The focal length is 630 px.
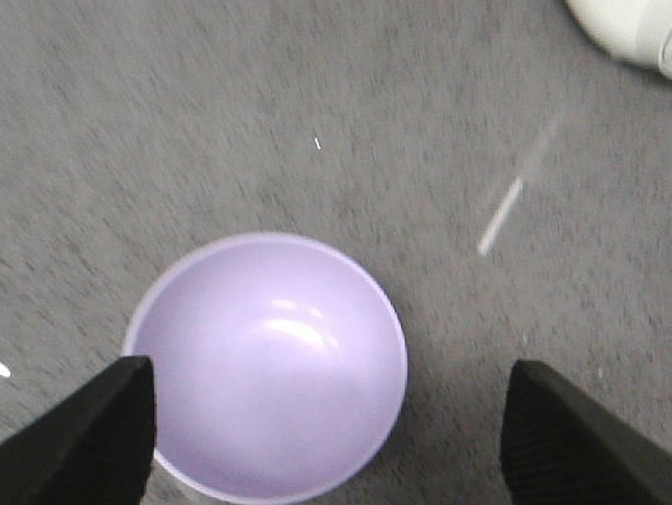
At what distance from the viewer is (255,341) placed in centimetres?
35.3

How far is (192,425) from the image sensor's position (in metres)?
0.32

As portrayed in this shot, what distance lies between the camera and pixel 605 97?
49.6cm

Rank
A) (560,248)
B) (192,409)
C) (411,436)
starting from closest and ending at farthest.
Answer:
1. (192,409)
2. (411,436)
3. (560,248)

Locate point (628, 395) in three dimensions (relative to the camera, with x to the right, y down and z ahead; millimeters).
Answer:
(172, 84, 381)

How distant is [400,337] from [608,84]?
0.31 metres

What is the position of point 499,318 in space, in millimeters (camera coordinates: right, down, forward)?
(100, 41, 396)

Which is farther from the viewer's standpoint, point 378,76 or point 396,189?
point 378,76

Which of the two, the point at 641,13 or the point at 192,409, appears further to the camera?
the point at 641,13

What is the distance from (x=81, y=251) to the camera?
1.275 feet

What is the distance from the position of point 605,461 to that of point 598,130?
442 mm

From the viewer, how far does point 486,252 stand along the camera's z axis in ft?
1.37

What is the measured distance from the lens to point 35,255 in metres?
0.39

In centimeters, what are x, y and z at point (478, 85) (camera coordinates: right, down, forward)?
(10.9, -12.8, 48.9)

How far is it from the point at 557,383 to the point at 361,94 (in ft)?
1.27

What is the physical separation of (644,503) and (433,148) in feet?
1.29

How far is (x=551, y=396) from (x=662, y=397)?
12.92 inches

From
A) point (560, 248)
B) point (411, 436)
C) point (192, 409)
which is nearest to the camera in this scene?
point (192, 409)

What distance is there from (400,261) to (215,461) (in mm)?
168

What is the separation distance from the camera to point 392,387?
0.31m

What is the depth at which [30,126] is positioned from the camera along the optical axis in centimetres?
42.9

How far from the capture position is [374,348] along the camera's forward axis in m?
0.33

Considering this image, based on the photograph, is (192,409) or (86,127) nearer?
(192,409)
